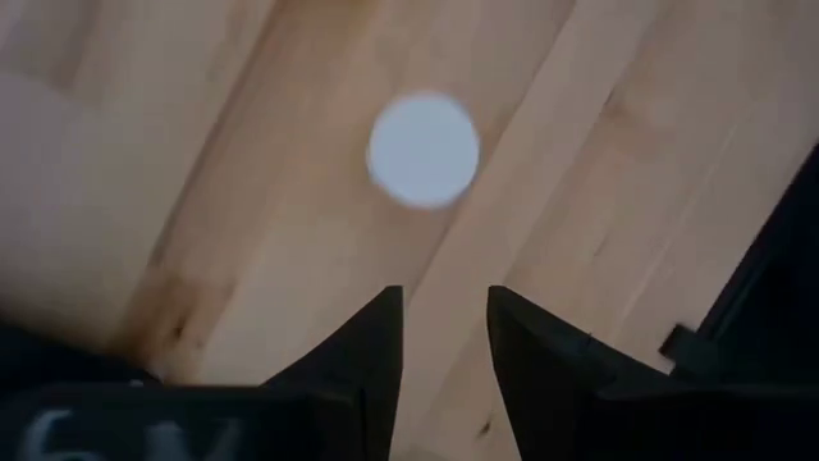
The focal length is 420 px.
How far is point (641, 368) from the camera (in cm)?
6.4
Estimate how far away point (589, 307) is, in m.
0.286
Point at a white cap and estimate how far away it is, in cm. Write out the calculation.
Pixel: (425, 149)
Edge pixels: (411, 207), (437, 92)
Size in the image = sqrt((437 - 411)^2 + (207 - 92)^2) = 118 px
True size: about 4.9 cm
Distance from the camera = focal length * true size / size in the image = 420 * 4.9 / 118 = 17.4 cm
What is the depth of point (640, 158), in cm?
27.0
